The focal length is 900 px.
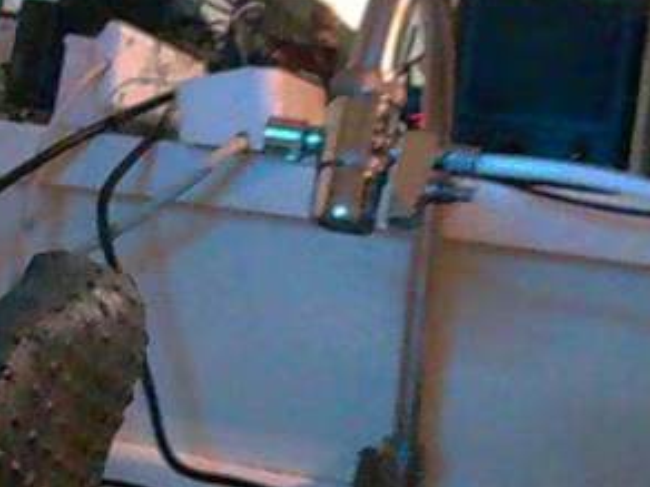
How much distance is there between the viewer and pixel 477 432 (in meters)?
0.510

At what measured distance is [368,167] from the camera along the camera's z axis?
278 mm

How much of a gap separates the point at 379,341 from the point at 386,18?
254 mm

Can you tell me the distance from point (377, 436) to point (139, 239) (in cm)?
18.4

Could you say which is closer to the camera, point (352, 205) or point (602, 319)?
point (352, 205)

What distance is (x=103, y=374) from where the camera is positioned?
9.0cm

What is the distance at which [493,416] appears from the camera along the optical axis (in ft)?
1.662

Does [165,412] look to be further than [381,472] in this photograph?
Yes

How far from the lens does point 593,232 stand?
1.544ft

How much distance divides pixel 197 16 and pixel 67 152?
0.434ft

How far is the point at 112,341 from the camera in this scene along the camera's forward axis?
0.305 ft

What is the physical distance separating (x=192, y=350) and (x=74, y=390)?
1.531ft

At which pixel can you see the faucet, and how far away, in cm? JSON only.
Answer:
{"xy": [419, 292], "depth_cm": 45.9}

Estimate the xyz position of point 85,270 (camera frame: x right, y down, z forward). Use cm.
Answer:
(-2.5, 0.3, 9.3)

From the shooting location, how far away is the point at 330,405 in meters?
0.526

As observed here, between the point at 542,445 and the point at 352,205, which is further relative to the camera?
the point at 542,445

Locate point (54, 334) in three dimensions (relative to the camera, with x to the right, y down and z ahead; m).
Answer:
(-0.024, 0.008, 0.081)

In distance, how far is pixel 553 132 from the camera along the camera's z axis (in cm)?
56.7
